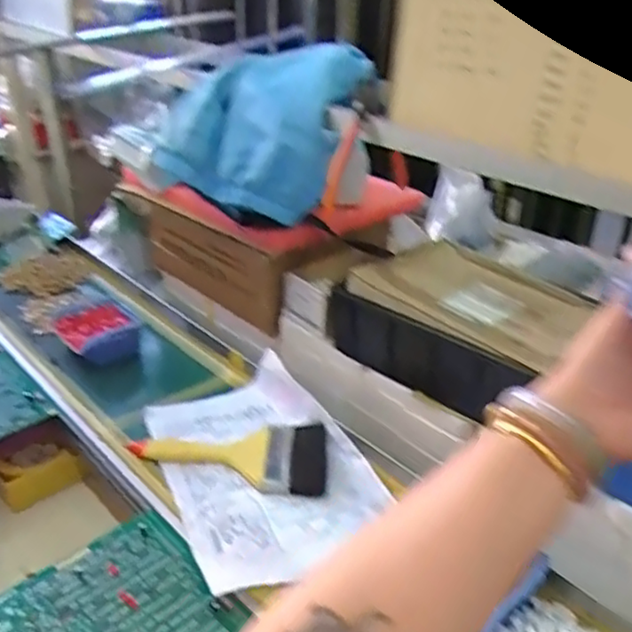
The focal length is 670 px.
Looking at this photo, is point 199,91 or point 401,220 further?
point 401,220

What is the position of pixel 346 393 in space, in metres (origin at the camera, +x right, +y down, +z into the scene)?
(0.037, 0.093, 0.801)

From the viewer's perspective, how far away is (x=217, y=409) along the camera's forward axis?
80.0cm

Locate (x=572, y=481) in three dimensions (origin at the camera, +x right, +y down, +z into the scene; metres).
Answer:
(0.130, 0.084, 0.337)

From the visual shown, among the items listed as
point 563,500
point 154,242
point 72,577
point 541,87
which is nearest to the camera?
point 563,500

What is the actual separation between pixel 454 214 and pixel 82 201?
0.99 meters

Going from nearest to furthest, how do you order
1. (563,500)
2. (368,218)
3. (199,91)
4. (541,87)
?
1. (563,500)
2. (541,87)
3. (199,91)
4. (368,218)

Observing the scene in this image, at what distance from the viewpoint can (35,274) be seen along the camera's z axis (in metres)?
1.08

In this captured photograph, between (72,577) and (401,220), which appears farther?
(401,220)

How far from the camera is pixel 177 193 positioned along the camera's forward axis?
0.95 m

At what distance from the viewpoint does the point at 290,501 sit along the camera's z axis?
0.68 metres

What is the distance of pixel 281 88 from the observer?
2.460 ft

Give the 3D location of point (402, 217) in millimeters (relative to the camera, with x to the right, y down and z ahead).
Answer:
(124, -141, 957)

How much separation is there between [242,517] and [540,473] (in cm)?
38.7

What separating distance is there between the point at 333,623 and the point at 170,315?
2.812 ft

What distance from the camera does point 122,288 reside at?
1.17 m

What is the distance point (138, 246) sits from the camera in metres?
1.10

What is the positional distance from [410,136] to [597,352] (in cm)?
35.7

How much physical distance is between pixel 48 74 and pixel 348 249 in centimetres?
91.0

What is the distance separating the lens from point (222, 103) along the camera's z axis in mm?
769

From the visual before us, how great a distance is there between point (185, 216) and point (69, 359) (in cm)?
24.8

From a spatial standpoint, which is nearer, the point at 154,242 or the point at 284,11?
the point at 154,242

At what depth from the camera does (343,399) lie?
0.81 m
